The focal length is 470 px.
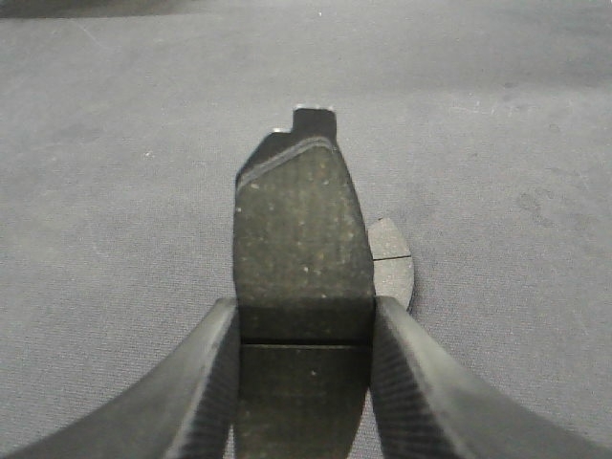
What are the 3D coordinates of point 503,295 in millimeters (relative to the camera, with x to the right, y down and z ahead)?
(158, 65, 378)

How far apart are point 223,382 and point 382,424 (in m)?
0.038

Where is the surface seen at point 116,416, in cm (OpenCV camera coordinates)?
(-2.8, 3.0, 7.0)

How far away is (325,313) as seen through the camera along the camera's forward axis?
11.5 cm

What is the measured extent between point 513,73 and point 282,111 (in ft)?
0.995

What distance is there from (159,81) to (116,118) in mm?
98

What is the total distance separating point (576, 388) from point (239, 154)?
1.298 feet

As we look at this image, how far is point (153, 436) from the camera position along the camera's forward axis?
64 mm

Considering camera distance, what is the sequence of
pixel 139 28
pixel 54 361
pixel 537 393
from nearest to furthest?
pixel 537 393 → pixel 54 361 → pixel 139 28

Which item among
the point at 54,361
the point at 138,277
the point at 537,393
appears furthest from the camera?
the point at 138,277

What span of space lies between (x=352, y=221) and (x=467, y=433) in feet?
0.202

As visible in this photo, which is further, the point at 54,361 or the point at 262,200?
the point at 54,361

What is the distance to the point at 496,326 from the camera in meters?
0.359

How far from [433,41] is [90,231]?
1.766 ft

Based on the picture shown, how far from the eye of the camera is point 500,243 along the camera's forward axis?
414mm

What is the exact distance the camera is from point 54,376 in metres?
0.372

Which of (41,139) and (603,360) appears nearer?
(603,360)

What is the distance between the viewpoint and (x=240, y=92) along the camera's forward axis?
65.6 cm

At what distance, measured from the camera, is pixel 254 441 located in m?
0.122

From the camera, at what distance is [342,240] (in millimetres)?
117

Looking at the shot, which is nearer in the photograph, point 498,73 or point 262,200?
point 262,200

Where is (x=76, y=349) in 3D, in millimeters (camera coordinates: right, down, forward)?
(-186, 110, 387)

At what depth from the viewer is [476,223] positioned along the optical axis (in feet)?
1.426
